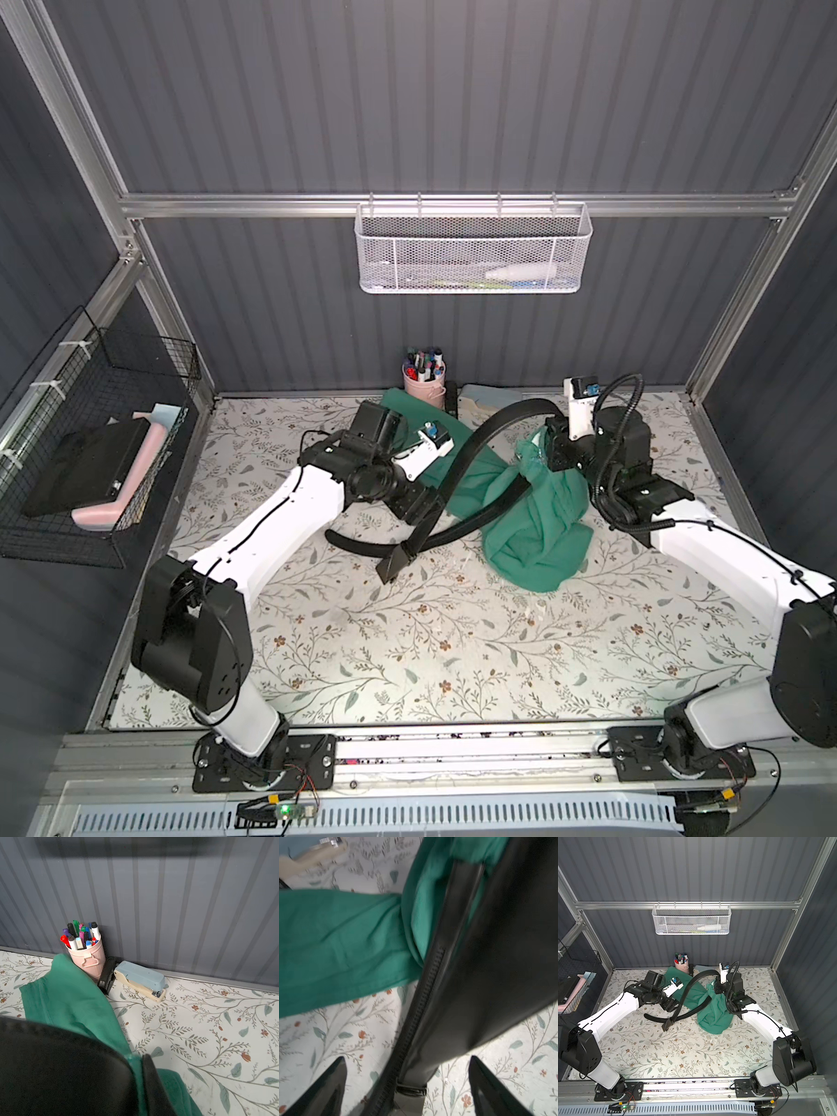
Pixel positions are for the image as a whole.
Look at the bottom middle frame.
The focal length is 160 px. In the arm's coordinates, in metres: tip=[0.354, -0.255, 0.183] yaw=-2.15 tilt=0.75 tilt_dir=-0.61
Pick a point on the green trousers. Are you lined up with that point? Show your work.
Green trousers: at (291, 945)
Going straight down, the gripper lands at: (403, 1039)
Offset right in the picture ~ -0.186 m
Offset up in the picture ~ 0.141 m
Picture right, in the arm's axes = (cos(yaw), sin(yaw)) = (cos(-2.15), sin(-2.15)) = (-0.547, -0.837)
Picture up, in the arm's axes = (-sin(yaw), cos(yaw)) = (0.837, -0.547)
Move = offset right * picture right + offset up * picture up = -0.186 * (-0.547, -0.837) + 0.141 * (0.837, -0.547) = (0.220, 0.079) m
Goal = tip + move = (0.354, -0.255) + (0.220, 0.079) = (0.574, -0.176) m
Length of the move = sqrt(0.220**2 + 0.079**2) = 0.234 m
Lined up (within 0.02 m)? 0.234 >= 0.02, so no
